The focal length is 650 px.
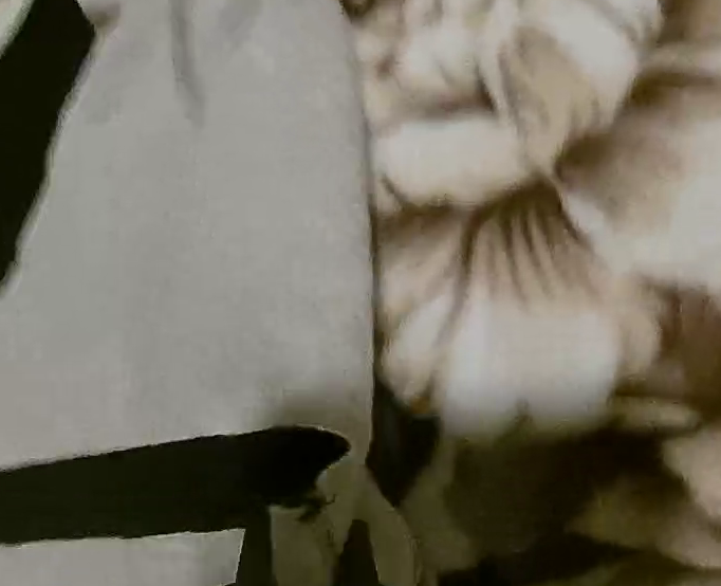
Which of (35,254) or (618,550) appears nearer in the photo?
(618,550)

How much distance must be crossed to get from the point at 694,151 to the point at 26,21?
0.745 ft

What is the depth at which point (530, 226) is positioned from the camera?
13.1 centimetres

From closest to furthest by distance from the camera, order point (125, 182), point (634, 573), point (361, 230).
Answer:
point (634, 573) → point (361, 230) → point (125, 182)

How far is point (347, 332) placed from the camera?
0.452 feet

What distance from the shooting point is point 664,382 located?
116 millimetres

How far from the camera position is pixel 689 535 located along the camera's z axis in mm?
109

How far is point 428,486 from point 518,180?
0.067 m

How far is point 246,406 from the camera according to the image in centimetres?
14.2

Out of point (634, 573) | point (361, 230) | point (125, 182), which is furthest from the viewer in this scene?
point (125, 182)

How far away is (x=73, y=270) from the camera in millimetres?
176

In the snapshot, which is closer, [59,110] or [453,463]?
[453,463]

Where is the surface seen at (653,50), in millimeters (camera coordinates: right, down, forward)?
(66, -55, 127)

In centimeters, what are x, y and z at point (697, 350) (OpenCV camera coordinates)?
(6.6, 1.0, 11.5)

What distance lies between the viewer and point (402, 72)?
5.80 inches

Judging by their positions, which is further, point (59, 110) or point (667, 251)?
point (59, 110)

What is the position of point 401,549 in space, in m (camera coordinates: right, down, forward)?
(0.009, 0.050, 0.121)

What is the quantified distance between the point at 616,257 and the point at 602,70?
43 mm

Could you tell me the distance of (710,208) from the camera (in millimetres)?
117

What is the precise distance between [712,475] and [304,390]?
8.7 cm

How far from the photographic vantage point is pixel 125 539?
5.89 inches

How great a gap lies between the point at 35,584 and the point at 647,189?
7.53 inches
